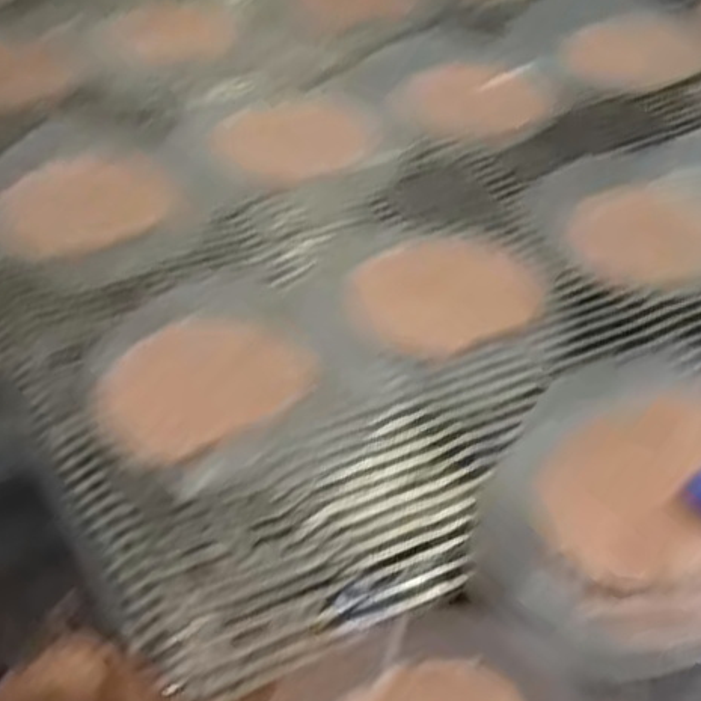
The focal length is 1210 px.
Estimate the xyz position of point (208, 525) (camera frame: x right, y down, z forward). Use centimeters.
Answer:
(-5.4, 6.8, 46.9)

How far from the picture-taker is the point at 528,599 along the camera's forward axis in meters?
0.421

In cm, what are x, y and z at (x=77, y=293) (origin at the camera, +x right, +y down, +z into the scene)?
(-12.7, -2.6, 57.8)

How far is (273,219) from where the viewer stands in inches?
24.26

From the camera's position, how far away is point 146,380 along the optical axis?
1.667ft

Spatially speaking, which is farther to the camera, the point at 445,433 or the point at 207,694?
the point at 445,433

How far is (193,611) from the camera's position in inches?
17.31

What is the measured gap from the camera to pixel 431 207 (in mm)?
640

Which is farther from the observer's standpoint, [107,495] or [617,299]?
[617,299]

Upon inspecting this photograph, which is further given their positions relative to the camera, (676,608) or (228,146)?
(228,146)

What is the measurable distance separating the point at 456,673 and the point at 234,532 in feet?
0.339

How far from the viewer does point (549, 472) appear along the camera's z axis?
45.0 centimetres

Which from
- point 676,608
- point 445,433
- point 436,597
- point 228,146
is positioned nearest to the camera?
point 676,608

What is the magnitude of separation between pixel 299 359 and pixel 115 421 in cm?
8.1

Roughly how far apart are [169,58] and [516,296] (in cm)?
31.6

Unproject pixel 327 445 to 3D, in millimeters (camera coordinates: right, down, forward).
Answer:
(-9, 39, 494)

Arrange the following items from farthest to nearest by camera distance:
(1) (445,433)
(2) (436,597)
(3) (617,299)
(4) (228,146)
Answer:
(4) (228,146), (3) (617,299), (1) (445,433), (2) (436,597)

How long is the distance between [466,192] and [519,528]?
0.263 m

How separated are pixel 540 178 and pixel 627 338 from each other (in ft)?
0.468

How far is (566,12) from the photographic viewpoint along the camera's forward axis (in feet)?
2.717

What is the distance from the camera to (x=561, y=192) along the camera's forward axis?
647mm

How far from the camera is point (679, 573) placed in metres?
0.401

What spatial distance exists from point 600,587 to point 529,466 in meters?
0.063
